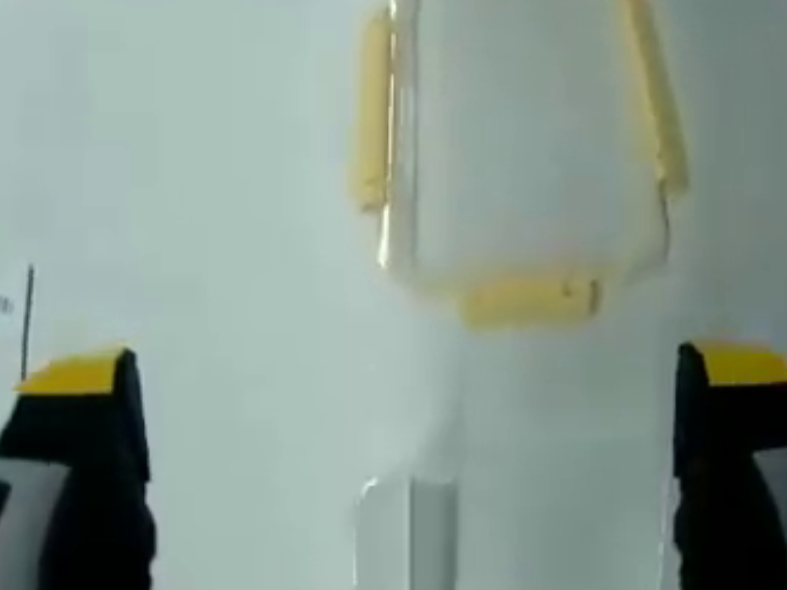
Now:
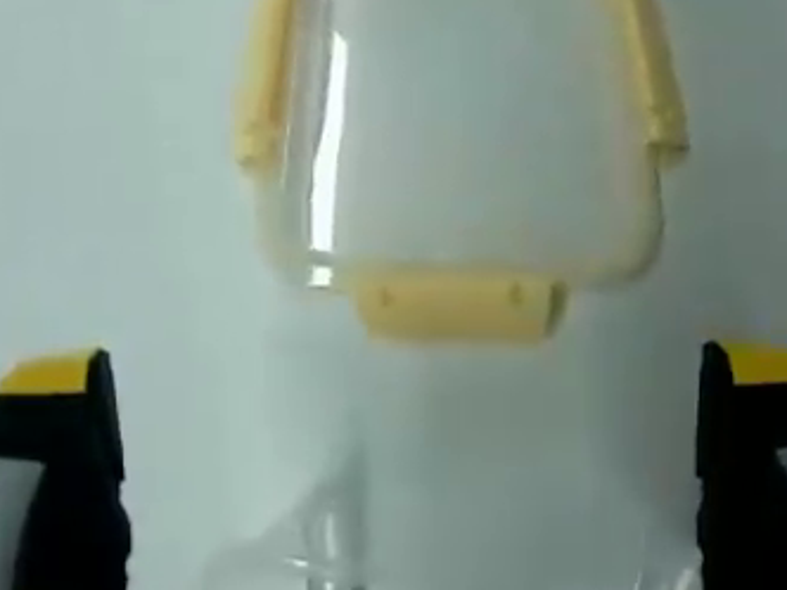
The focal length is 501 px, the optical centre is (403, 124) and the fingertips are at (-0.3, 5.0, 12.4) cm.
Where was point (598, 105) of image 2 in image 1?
[620, 151]
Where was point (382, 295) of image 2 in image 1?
[474, 296]
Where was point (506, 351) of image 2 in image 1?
[560, 331]
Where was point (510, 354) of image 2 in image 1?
[563, 333]
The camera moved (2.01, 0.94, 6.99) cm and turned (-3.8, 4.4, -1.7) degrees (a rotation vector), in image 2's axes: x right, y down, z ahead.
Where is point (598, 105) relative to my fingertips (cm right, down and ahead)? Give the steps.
In image 1: (620, 151)
Lens distortion: too large to triangulate
Estimated depth ≈ 17.4 cm
Right of the camera ≈ 7.2 cm
Down from the camera ≈ -0.7 cm
Offset = (right, down, depth) - fingertips = (7.2, -0.7, 17.4) - (-0.3, 5.0, 12.4) = (7.5, -5.7, 5.0) cm
Would the fingertips close on that exact spot? no
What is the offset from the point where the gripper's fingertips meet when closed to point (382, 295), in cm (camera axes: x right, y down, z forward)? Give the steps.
In image 1: (474, 296)
Lens distortion: small
With the camera's turn undone = (474, 296) rotated by (3.8, -4.4, 1.7) degrees = (430, 260)
Parallax in x = 430 - 382 = 48 px
Pixels from centre = 430 - 403 = 27 px
Depth = (focal length · move right - pixels from centre · move ahead) / parallax = (501 · 2.01 - 27 · 6.99) / 48 = (1007.01 - 188.73) / 48 = 818.28 / 48 = 17.0 cm
Right of the camera ≈ -0.7 cm
Down from the camera ≈ 6.1 cm
Offset = (right, down, depth) - fingertips = (-0.7, 6.1, 17.0) - (-0.3, 5.0, 12.4) = (-0.4, 1.1, 4.6) cm
Would the fingertips close on that exact spot? no
